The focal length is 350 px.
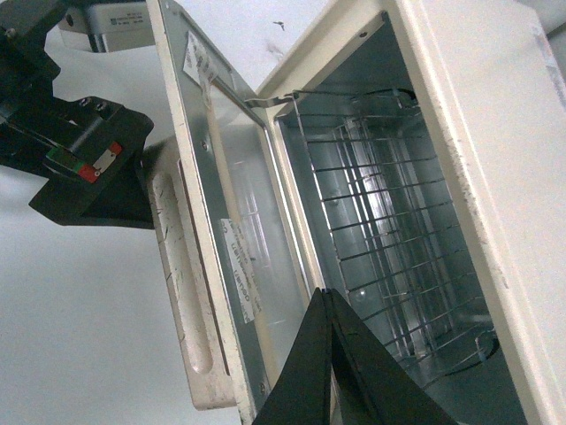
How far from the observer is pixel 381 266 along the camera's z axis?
14.51 inches

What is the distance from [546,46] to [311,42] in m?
0.212

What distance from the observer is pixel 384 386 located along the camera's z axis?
0.212 ft

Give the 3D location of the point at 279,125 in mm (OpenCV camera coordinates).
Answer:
(-4, -81, 310)

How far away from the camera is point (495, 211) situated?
176mm

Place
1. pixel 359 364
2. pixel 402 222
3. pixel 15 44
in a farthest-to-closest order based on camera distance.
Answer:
1. pixel 402 222
2. pixel 15 44
3. pixel 359 364

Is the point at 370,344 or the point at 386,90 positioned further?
the point at 386,90

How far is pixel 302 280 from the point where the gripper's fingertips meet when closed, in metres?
0.195

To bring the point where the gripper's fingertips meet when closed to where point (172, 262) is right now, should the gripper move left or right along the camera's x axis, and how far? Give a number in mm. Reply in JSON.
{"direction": "left", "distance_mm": 63}

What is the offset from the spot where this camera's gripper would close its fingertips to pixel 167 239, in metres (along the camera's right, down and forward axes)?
(-0.066, -0.011, 0.077)

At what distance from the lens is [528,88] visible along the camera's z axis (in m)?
0.246

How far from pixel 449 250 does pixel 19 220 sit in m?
0.405

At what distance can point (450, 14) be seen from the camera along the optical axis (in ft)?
0.699

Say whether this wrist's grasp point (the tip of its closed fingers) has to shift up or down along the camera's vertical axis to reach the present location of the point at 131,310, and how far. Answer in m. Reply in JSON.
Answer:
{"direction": "down", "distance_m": 0.051}

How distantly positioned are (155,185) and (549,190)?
23.5cm

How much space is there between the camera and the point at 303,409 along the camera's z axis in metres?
0.061

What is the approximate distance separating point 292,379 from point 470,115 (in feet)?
0.596

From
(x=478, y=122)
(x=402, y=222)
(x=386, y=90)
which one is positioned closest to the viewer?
(x=478, y=122)

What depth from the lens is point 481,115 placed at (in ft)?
0.648

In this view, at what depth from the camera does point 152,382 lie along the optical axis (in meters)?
0.270

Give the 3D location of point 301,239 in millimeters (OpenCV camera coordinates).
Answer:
(15, 19, 302)

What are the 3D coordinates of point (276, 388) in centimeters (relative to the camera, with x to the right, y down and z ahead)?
(-0.1, 3.2, 6.5)

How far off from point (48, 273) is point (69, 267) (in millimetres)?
14

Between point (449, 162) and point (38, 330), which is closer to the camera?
point (449, 162)

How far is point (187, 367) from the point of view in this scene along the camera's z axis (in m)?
0.167

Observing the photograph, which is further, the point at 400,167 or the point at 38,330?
the point at 400,167
